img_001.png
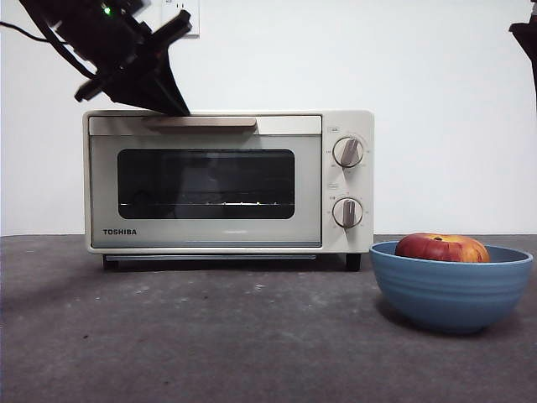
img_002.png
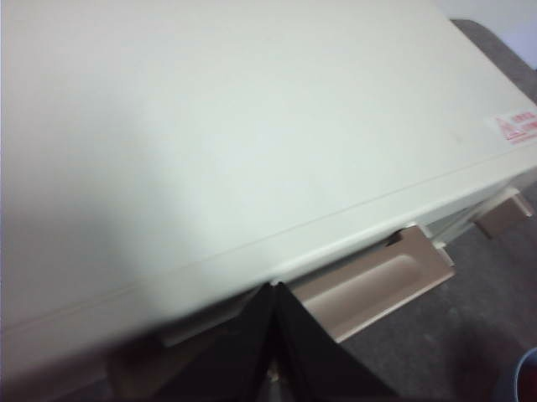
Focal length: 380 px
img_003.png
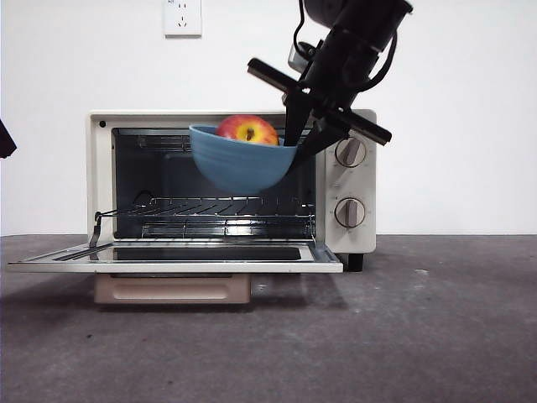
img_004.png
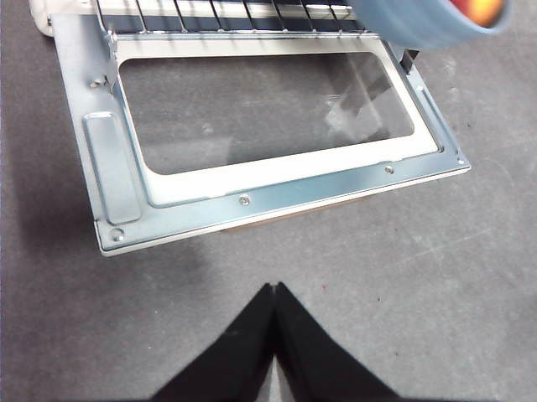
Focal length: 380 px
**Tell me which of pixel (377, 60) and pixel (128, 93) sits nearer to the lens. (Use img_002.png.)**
pixel (128, 93)

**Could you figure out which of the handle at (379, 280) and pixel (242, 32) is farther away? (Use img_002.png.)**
pixel (242, 32)

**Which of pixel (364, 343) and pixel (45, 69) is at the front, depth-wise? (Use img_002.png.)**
pixel (45, 69)

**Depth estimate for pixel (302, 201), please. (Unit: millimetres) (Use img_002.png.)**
143

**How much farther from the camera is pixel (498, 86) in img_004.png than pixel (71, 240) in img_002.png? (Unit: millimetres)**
360

